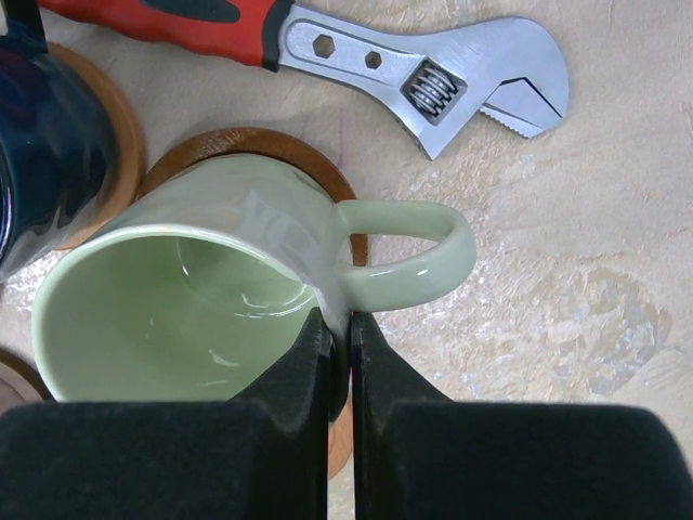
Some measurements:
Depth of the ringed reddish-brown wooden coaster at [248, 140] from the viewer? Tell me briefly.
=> The distance from the camera to the ringed reddish-brown wooden coaster at [248, 140] is 8.0 inches.
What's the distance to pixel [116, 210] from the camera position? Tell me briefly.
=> The z-distance from the camera to pixel [116, 210] is 8.3 inches.
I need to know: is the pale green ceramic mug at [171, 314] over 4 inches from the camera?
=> Yes
